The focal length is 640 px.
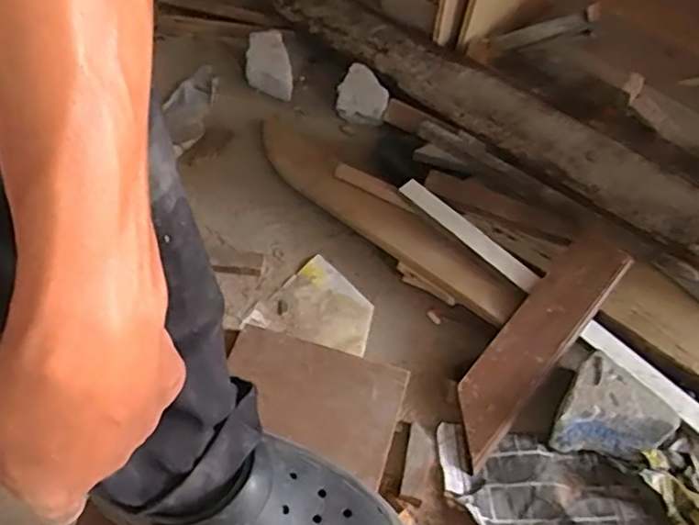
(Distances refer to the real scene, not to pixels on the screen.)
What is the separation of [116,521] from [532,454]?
0.53 m

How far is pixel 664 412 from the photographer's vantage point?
813 mm

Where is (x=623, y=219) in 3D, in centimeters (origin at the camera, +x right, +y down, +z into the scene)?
(42.9, -6.7, 100.4)

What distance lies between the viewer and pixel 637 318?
0.93m

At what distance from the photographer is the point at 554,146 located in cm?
105.8

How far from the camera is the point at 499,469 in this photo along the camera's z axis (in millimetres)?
817

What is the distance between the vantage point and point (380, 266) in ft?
3.28

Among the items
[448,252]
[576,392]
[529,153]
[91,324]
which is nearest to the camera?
[91,324]

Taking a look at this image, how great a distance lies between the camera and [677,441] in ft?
2.75

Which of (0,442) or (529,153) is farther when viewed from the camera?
(529,153)

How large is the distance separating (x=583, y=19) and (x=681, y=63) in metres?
0.35

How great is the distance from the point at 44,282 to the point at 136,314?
33 mm

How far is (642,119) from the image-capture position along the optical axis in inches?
42.92

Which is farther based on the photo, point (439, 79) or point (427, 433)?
point (439, 79)

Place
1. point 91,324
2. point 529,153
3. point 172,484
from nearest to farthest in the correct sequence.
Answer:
point 91,324 → point 172,484 → point 529,153

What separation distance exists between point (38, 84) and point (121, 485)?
0.33 m

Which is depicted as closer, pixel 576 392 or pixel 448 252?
pixel 576 392

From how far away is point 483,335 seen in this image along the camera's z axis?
92.3cm

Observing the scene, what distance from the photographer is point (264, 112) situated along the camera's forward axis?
3.955 feet

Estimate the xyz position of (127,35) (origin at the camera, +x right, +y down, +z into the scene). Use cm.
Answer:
(-6.9, -7.1, 20.0)

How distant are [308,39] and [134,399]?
3.759 feet

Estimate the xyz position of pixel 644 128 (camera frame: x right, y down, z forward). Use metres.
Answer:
(0.498, -0.225, 1.082)

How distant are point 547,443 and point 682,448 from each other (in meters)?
0.18
